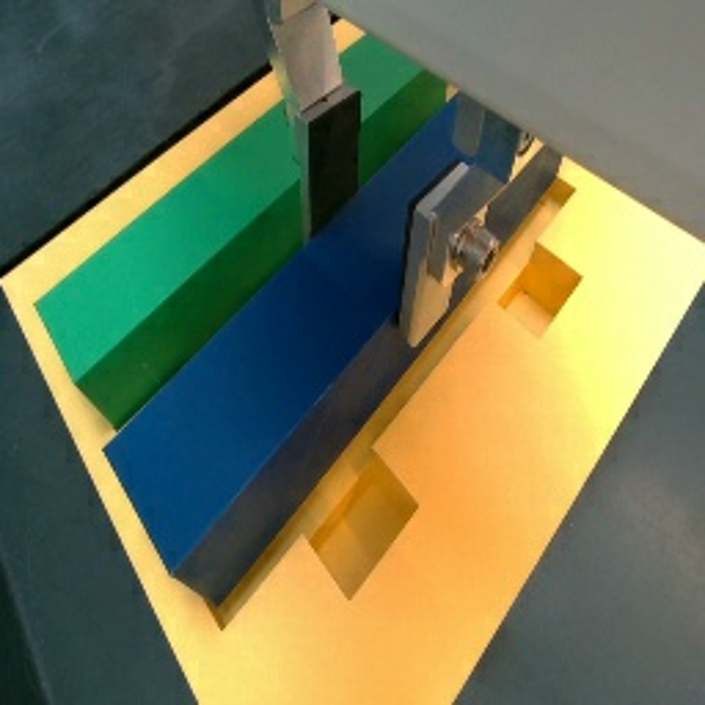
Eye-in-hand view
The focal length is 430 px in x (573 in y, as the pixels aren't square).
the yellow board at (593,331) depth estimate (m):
0.167
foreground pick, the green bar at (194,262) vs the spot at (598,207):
green bar at (194,262)
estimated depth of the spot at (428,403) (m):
0.160
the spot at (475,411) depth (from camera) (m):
0.157
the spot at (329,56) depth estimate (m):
0.124
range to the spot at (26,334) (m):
0.190
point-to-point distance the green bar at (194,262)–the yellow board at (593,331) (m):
0.155
